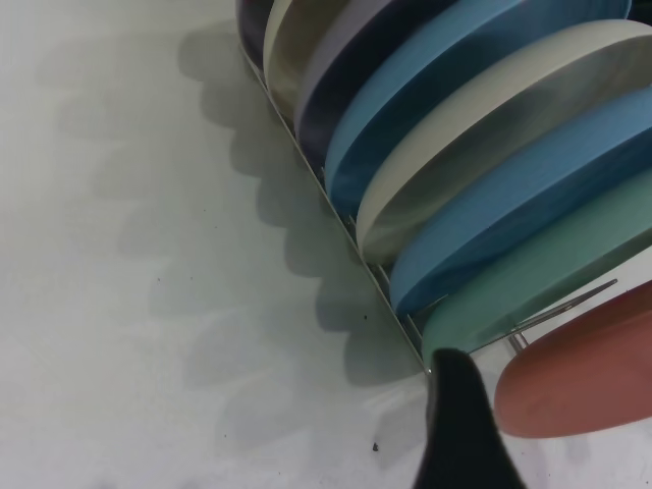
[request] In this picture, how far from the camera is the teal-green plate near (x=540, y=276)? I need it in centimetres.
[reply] 24.7 centimetres
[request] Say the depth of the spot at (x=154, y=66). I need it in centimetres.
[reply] 38.0 centimetres
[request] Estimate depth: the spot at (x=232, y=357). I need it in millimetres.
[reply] 323 millimetres
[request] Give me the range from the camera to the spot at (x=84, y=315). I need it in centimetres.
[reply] 29.8 centimetres
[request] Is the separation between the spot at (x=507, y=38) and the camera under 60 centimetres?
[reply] Yep
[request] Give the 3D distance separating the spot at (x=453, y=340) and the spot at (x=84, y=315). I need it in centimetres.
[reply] 17.4 centimetres
